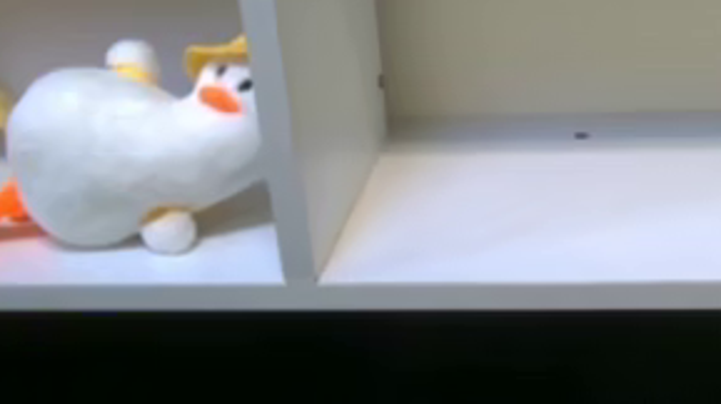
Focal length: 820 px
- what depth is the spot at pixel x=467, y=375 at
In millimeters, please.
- around 367 mm
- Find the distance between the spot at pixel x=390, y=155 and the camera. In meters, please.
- around 0.457 m
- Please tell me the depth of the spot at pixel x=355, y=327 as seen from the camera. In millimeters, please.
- around 400 mm
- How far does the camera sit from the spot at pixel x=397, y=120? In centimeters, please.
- around 50.9 cm
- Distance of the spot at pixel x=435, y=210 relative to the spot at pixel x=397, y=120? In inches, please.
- around 5.1 in
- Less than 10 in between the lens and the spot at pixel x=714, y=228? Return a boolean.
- false
